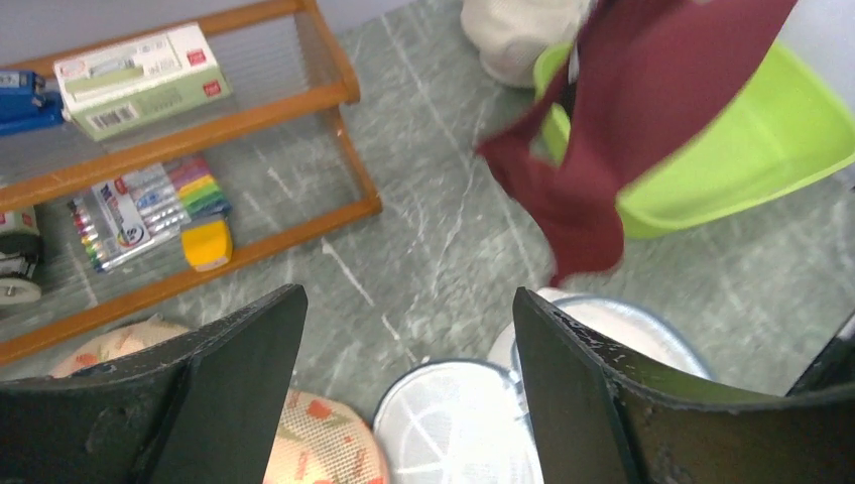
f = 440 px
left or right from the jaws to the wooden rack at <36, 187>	left
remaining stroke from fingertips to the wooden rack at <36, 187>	148 mm
